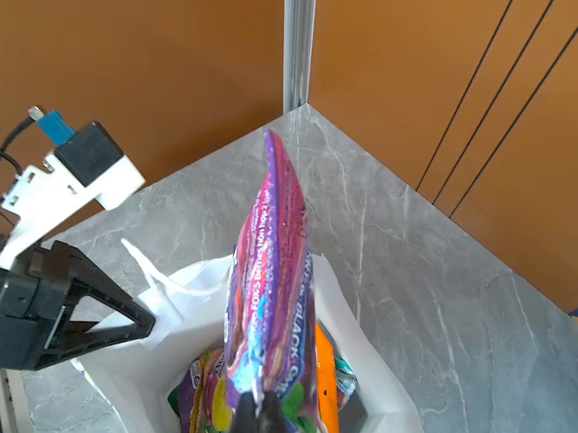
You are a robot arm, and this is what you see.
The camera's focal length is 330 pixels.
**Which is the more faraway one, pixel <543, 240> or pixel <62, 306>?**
Pixel <543, 240>.

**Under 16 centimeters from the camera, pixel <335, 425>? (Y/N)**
N.

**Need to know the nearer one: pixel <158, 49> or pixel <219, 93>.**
Pixel <158, 49>.

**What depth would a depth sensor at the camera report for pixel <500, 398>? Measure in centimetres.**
45.6 centimeters.

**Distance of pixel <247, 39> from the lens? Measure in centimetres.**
62.3 centimeters.

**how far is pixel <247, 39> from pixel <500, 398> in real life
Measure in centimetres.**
66.4 centimeters.

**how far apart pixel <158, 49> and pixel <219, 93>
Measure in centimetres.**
14.9 centimeters.

